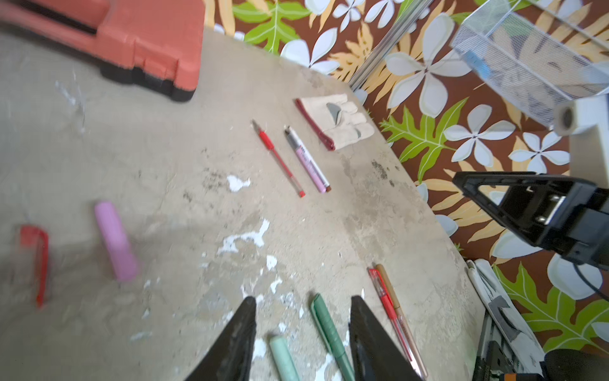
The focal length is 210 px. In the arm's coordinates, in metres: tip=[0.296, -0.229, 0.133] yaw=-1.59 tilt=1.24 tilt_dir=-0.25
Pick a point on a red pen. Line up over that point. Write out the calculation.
Red pen: pixel (263, 135)
Spot straight below the gripper: (214, 345)
Offset right in the image ≈ 0.006 m
Offset up in the image ≈ 0.247 m
Image right, in the arm's axes = (cos(yaw), sin(yaw)) = (cos(-1.59), sin(-1.59)) = (-0.019, -1.000)
Image up, in the arm's axes = (-sin(yaw), cos(yaw)) = (1.000, -0.019)
Move = offset right × image right + offset up × image up = 0.006 × (-0.019, -1.000) + 0.247 × (1.000, -0.019) = (0.247, -0.011) m
Target = tip + move = (0.296, -0.229) + (0.247, -0.011) = (0.543, -0.240) m
Distance to move = √(0.247² + (-0.011)²) = 0.247 m
Lined up before the move (within 0.02 m)? 0.247 ≥ 0.02, so no
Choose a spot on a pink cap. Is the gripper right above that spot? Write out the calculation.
Pink cap: pixel (123, 259)
Spot straight below the gripper: (214, 345)
Offset right in the image ≈ -0.081 m
Offset up in the image ≈ 0.042 m
Image right, in the arm's axes = (cos(yaw), sin(yaw)) = (cos(-1.59), sin(-1.59)) = (-0.019, -1.000)
Image up, in the arm's axes = (-sin(yaw), cos(yaw)) = (1.000, -0.019)
Move = offset right × image right + offset up × image up = -0.081 × (-0.019, -1.000) + 0.042 × (1.000, -0.019) = (0.044, 0.080) m
Target = tip + move = (0.296, -0.229) + (0.044, 0.080) = (0.340, -0.149) m
Distance to move = √(0.044² + 0.080²) = 0.091 m
Lined up (within 0.02 m)? 0.091 ≥ 0.02, so no
